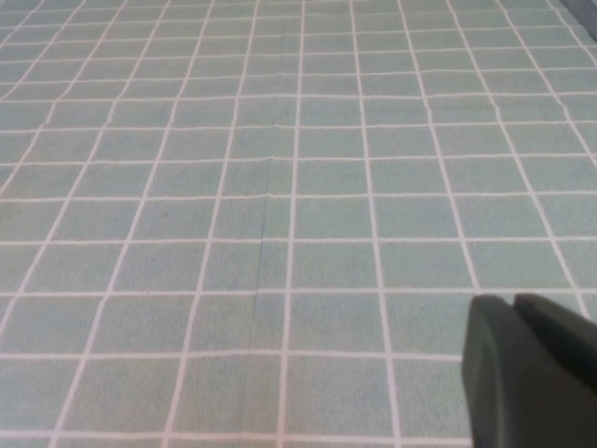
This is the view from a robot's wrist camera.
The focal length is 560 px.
**Report the depth value at pixel (582, 384). Measure in centimetres. Reply in plain English.**
Relative to the camera, pixel (582, 384) sits at a depth of 8.6 centimeters.

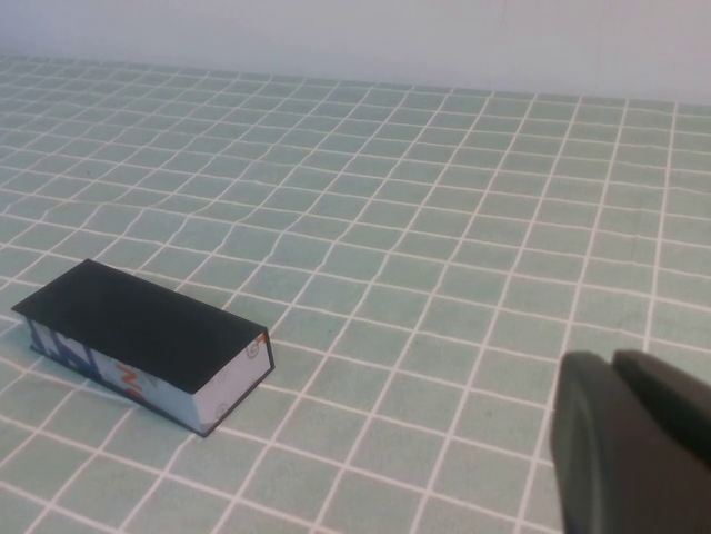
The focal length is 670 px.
**Report the depth value at pixel (317, 191). Measure in centimetres. Reply in plain English.**
Relative to the camera, pixel (317, 191) sits at a depth of 69.0 centimeters.

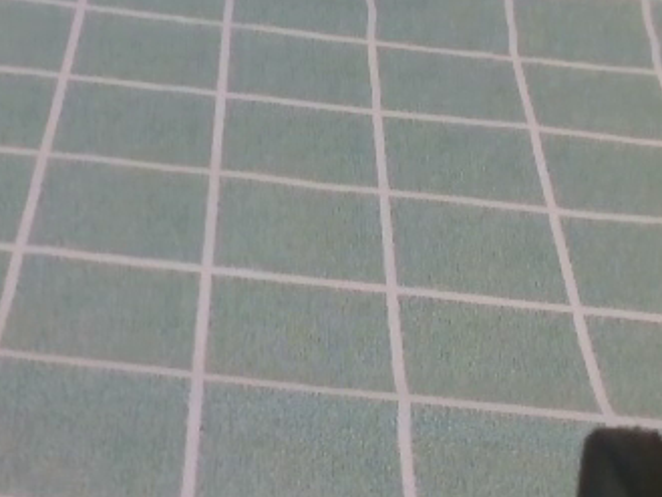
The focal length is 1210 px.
**Report the depth value at pixel (413, 280). Measure in centimetres. Reply in plain English.**
Relative to the camera, pixel (413, 280) sits at a depth of 31.8 centimeters.

